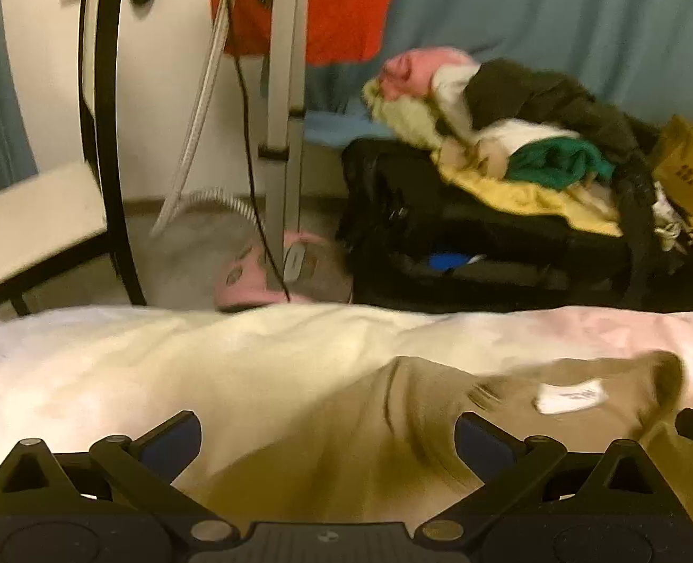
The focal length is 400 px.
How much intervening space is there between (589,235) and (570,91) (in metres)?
0.30

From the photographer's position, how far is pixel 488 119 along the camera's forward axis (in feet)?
2.41

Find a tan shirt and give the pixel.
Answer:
[421, 429]

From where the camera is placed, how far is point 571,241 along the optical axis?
66.4 centimetres

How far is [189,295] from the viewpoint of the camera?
3.288 feet

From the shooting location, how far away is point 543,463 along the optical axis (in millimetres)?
78

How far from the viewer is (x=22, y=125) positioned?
3.091ft

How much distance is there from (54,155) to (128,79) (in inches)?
16.96

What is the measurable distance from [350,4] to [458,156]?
369 millimetres

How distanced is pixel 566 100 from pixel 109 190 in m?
0.90

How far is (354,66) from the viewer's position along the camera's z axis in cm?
93.8

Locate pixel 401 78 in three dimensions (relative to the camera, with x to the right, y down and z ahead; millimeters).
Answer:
(131, -479, 840)

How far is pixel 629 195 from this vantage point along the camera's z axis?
28.41 inches

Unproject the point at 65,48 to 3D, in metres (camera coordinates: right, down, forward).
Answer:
(-0.876, -0.782, 0.864)

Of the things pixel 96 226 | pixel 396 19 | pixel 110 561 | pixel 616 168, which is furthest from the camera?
pixel 396 19

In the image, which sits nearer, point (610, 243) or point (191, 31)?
point (610, 243)

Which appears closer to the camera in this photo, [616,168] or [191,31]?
[616,168]

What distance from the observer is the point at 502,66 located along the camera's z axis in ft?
2.19
